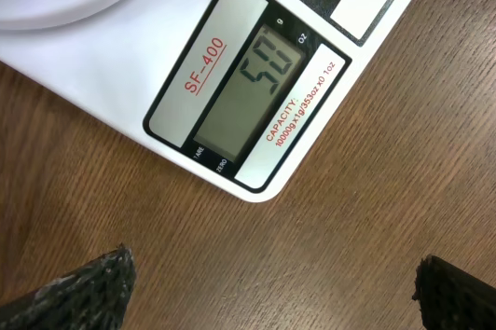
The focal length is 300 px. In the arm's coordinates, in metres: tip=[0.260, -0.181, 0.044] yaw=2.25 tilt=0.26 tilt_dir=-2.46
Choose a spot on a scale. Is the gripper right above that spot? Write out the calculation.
Scale: at (217, 74)
Spot straight below the gripper: (279, 209)
Error right in the picture: about -0.024 m
Error up in the picture: about 0.061 m
Picture right, in the arm's axes = (cos(yaw), sin(yaw)) = (cos(2.25), sin(2.25)) = (-0.628, 0.778)
Picture up, in the arm's axes = (-sin(yaw), cos(yaw)) = (-0.778, -0.628)
Move = error right * picture right + error up * picture up = -0.024 * (-0.628, 0.778) + 0.061 * (-0.778, -0.628) = (-0.032, -0.057) m
New position = tip + move = (0.260, -0.181) + (-0.032, -0.057) = (0.228, -0.238) m
Distance to move = sqrt((-0.032)^2 + (-0.057)^2) = 0.065 m
Lined up (within 0.02 m)? 0.065 >= 0.02, so no
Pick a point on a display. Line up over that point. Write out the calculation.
Display: at (268, 63)
Spot straight below the gripper: (279, 209)
Error right in the picture: about -0.004 m
Error up in the picture: about 0.066 m
Picture right, in the arm's axes = (cos(yaw), sin(yaw)) = (cos(2.25), sin(2.25)) = (-0.628, 0.778)
Picture up, in the arm's axes = (-sin(yaw), cos(yaw)) = (-0.778, -0.628)
Move = error right * picture right + error up * picture up = -0.004 * (-0.628, 0.778) + 0.066 * (-0.778, -0.628) = (-0.049, -0.045) m
New position = tip + move = (0.260, -0.181) + (-0.049, -0.045) = (0.211, -0.226) m
Distance to move = sqrt((-0.049)^2 + (-0.045)^2) = 0.067 m
Lined up to begin with (within 0.02 m)? 0.067 >= 0.02, so no
